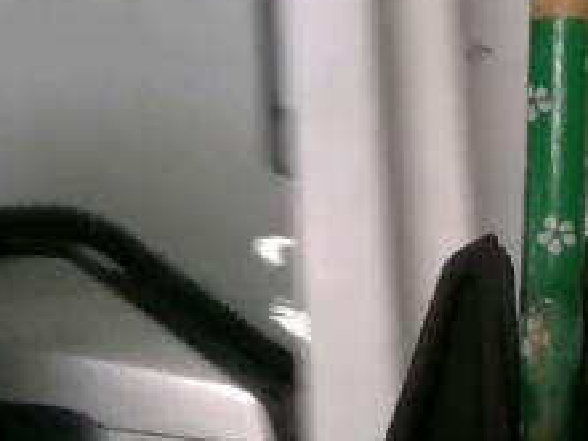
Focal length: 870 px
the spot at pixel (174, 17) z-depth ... 30.8 inches.
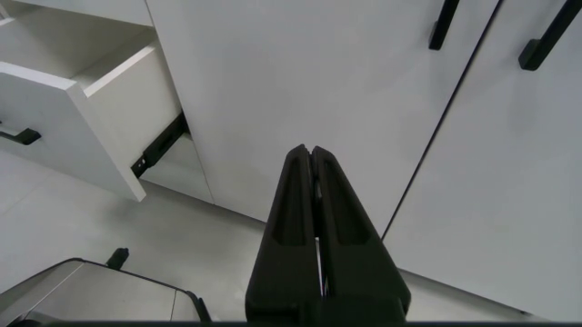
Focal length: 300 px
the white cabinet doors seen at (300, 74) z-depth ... 15.3 inches.
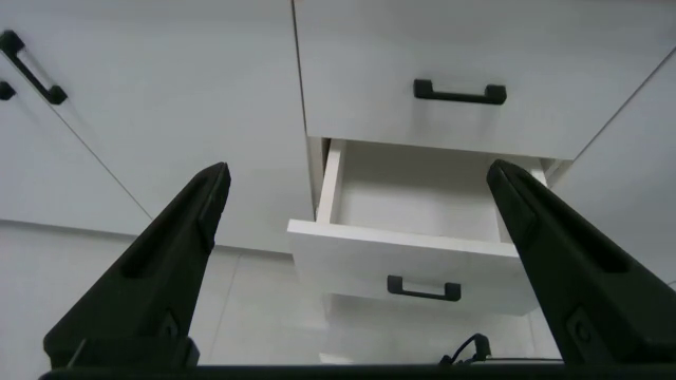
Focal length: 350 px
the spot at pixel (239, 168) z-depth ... 19.7 inches.
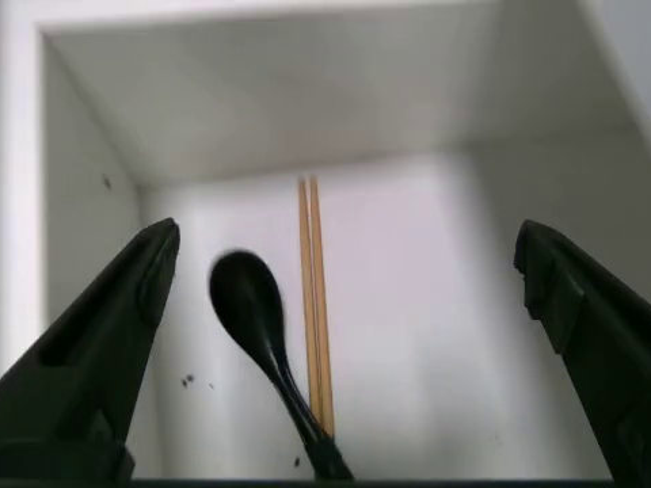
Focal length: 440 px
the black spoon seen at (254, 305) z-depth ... 10.5 inches.
